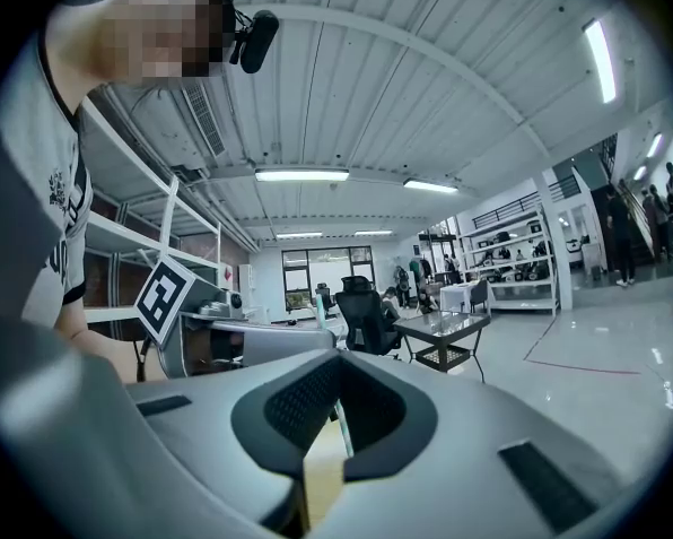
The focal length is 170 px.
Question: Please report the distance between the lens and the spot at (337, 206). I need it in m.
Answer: 3.49 meters or so.

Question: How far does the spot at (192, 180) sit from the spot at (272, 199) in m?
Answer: Estimated: 1.48 meters.

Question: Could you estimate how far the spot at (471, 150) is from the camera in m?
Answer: The depth is 1.83 meters.

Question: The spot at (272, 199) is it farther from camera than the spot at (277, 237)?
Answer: No

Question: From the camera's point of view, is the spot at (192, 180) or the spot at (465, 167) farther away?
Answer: The spot at (465, 167).

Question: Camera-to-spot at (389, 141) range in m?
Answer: Around 1.81 meters.

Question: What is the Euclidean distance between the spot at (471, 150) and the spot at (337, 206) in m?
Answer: The distance is about 2.67 meters.

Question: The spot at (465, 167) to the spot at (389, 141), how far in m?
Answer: They're about 1.60 meters apart.

